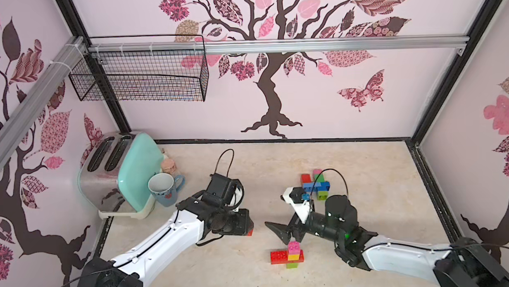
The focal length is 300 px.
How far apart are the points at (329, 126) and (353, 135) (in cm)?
11.1
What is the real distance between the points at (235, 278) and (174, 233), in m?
0.405
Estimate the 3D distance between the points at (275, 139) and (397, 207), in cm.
53.6
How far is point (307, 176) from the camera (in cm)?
109.0
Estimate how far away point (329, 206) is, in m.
0.675
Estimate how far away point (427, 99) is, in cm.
115.4
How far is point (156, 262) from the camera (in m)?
0.489
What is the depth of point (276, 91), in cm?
112.0
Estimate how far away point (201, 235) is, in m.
0.606
